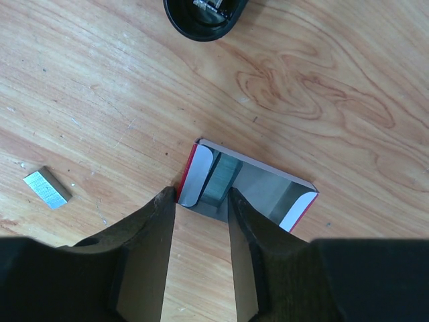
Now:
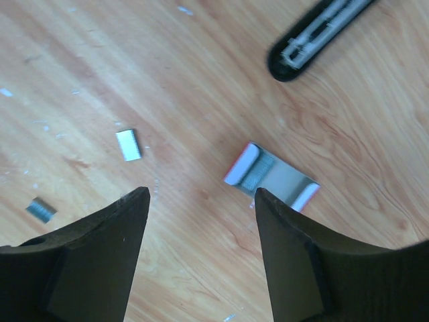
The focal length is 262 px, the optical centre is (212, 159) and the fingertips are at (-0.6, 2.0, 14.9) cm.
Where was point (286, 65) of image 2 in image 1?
[204, 7]
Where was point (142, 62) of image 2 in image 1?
[9, 72]
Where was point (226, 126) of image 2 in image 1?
[164, 130]
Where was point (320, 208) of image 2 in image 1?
[344, 208]
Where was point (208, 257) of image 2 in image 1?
[205, 291]
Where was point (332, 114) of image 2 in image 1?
[326, 65]
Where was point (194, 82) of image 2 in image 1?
[92, 81]
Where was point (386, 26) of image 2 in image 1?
out of view
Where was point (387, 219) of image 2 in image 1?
out of view
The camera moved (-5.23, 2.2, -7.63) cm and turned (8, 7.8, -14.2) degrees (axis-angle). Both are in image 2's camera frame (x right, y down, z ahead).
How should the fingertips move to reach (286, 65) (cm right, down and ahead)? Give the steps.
Same point in image 1: (204, 7)
Lens distortion: small
Corrected for the turn = (204, 7) rotated by (-8, -7.8, 14.2) degrees = (201, 50)
Shift in x = 201 - 286 = -85 px
Pixels from centre = 201 - 212 = -11 px
Depth = (focal length · move right - pixels from centre · move ahead) / shift = (262 · (-5.23) - (-11) · (-7.63)) / (-85) = (-1370.26 - 83.93) / (-85) = -1454.19 / (-85) = 17.1 cm
Right of the camera = (x - centre x) · depth / focal length = (286 - 212) · 17.1 / 262 = 4.8 cm
Down from the camera = (y - centre y) · depth / focal length = (65 - 159) · 17.1 / 262 = -6.1 cm
From the fingertips = (right, down, depth) - fingertips = (4.8, -6.1, 17.1) - (-0.6, 2.0, 14.9) = (5.4, -8.1, 2.2) cm
Between the fingers? no
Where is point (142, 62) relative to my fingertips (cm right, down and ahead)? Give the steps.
Same point in image 1: (9, 72)
Lens distortion: small
Corrected for the turn = (9, 72) rotated by (-8, -7.8, 14.2) degrees = (-15, 49)
Shift in x = -15 - 142 = -157 px
Pixels from centre = -15 - 212 = -227 px
Depth = (focal length · move right - pixels from centre · move ahead) / shift = (262 · (-5.23) - (-227) · (-7.63)) / (-157) = (-1370.26 - 1732.01) / (-157) = -3102.27 / (-157) = 19.8 cm
Right of the camera = (x - centre x) · depth / focal length = (142 - 212) · 19.8 / 262 = -5.3 cm
Down from the camera = (y - centre y) · depth / focal length = (62 - 159) · 19.8 / 262 = -7.3 cm
From the fingertips = (right, down, depth) - fingertips = (-5.3, -7.3, 19.8) - (-0.6, 2.0, 14.9) = (-4.7, -9.3, 4.9) cm
Between the fingers? no
